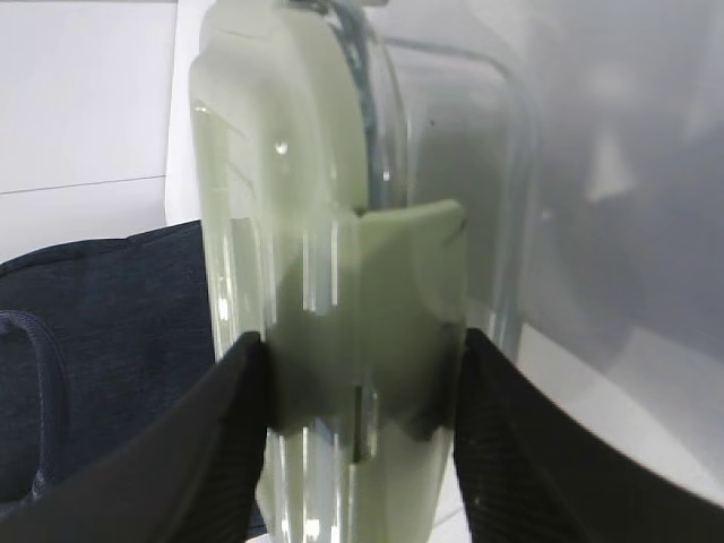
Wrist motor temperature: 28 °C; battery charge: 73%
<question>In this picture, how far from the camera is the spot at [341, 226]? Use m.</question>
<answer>0.085 m from the camera.</answer>
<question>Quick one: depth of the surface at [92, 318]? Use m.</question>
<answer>0.362 m.</answer>
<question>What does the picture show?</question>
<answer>A close-up of a pale green and clear plastic object between dark gripper fingers, with a dark fabric item on a pale surface to the left and a blurry grey area on the right.</answer>
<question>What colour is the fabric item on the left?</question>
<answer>Dark navy or black</answer>
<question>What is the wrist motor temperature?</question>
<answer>The wrist motor temperature is 28 °C.</answer>
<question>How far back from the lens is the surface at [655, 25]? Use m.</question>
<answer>It's 0.092 m away.</answer>
